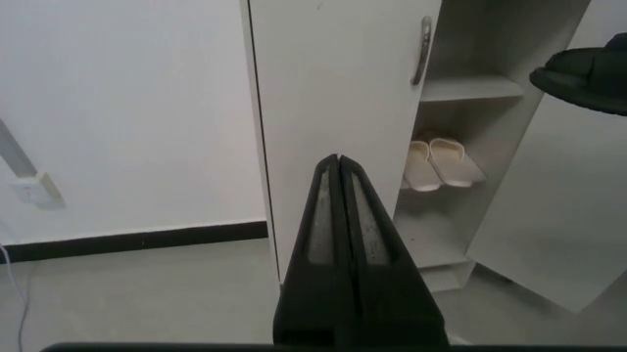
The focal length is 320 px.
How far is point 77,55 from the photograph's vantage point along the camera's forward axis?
0.626 meters

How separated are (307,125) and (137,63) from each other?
416 mm

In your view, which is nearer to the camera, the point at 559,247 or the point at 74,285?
the point at 559,247

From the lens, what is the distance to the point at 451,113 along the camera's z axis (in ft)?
2.789

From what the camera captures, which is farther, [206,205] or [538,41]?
[206,205]

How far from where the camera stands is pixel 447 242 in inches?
33.01

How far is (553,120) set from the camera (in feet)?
1.839

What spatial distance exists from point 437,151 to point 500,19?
0.299 m

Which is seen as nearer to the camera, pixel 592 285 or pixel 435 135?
pixel 592 285

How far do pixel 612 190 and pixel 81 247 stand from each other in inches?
49.95

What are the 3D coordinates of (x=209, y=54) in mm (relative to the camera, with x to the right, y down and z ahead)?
(-219, -263, 663)

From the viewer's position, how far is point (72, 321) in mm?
805

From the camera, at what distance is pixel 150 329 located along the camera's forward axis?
79.7cm

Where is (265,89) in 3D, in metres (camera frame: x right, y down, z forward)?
(-0.069, -0.129, 0.452)

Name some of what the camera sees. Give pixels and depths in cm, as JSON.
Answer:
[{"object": "floor", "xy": [147, 292], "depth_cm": 86.6}]

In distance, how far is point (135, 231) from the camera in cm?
92.8

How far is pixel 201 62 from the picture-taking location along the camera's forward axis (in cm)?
67.0

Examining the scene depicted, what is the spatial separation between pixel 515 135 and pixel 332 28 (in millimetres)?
443
